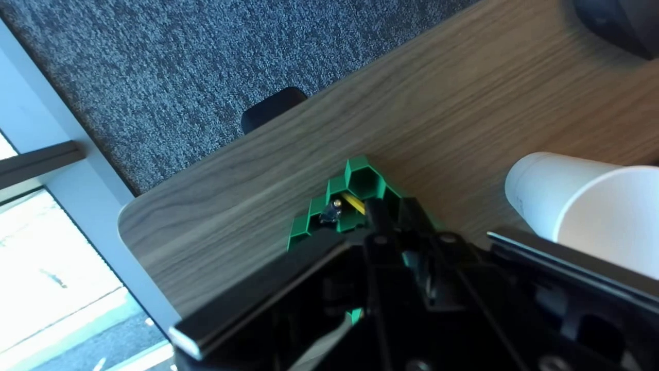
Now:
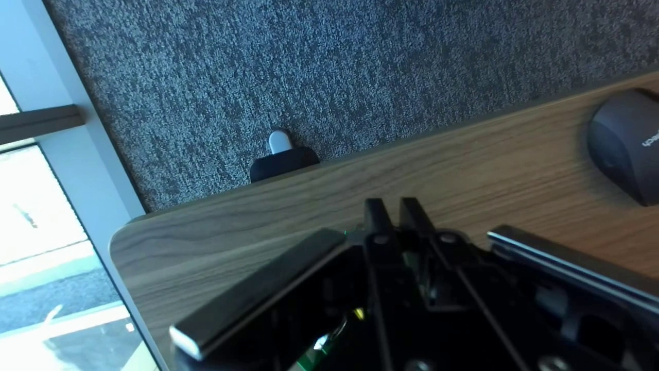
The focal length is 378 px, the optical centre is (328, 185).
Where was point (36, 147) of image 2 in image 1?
[44, 192]
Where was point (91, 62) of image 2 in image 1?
[80, 96]
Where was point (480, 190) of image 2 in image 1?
[475, 85]
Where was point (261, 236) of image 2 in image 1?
[265, 183]
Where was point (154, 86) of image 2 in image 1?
[144, 106]
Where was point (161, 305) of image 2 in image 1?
[180, 278]
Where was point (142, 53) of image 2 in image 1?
[127, 77]
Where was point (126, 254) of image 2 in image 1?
[135, 233]
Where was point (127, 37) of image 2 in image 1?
[109, 64]
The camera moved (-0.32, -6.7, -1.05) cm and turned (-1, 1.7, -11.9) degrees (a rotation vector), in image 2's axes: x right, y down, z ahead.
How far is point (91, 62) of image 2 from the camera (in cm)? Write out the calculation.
Same point in image 1: (80, 96)
Lens distortion: small
Corrected for the turn = (80, 96) rotated by (1, -1.7, 11.9) degrees = (87, 35)
Shift in y = 35 - 62 = -27 px
Pixels from centre = 35 - 185 = -150 px
Depth = (focal length * move down - pixels from centre * move ahead) / shift = (378 * (-6.7) - (-150) * (-1.05)) / (-27) = (-2532.6 - 157.5) / (-27) = -2690.1 / (-27) = 99.6 cm
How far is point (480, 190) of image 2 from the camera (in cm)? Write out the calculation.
Same point in image 1: (475, 85)
Lens distortion: small
Corrected for the turn = (475, 85) rotated by (1, -1.7, 11.9) degrees = (481, 110)
Shift in y = 110 - 190 = -80 px
Pixels from centre = 110 - 185 = -75 px
Depth = (focal length * move down - pixels from centre * move ahead) / shift = (378 * (-6.7) - (-75) * (-1.05)) / (-80) = (-2532.6 - 78.75) / (-80) = -2611.35 / (-80) = 32.6 cm
